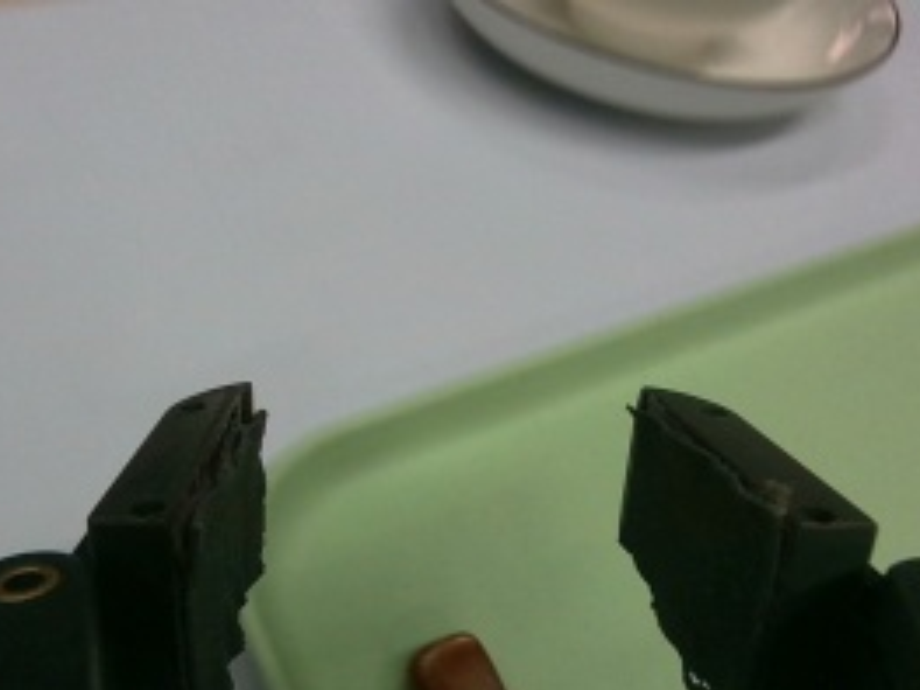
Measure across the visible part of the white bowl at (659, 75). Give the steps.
Actual size ~ 12.5 cm
Edge pixels: (515, 61), (879, 61)
Apparent size = 879 - 515 = 364 px
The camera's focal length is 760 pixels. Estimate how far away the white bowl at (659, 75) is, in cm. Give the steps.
Distance = focal length * actual size / apparent size = 760 * 12.5 / 364 = 26.1 cm
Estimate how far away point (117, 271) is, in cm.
20.4
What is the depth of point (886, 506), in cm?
18.0
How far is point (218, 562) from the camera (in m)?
0.083
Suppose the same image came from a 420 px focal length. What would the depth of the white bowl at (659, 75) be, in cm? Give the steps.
Distance = focal length * actual size / apparent size = 420 * 12.5 / 364 = 14.4 cm
